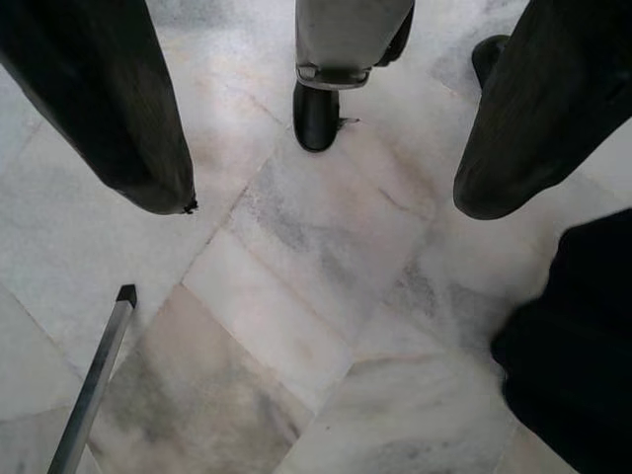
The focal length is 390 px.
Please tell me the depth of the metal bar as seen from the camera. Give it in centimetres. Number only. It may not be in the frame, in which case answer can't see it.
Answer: 45.6
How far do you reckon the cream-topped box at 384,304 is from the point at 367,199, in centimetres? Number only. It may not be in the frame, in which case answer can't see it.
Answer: can't see it
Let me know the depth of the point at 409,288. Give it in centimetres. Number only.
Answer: 61.6
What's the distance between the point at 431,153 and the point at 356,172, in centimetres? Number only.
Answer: 11.7
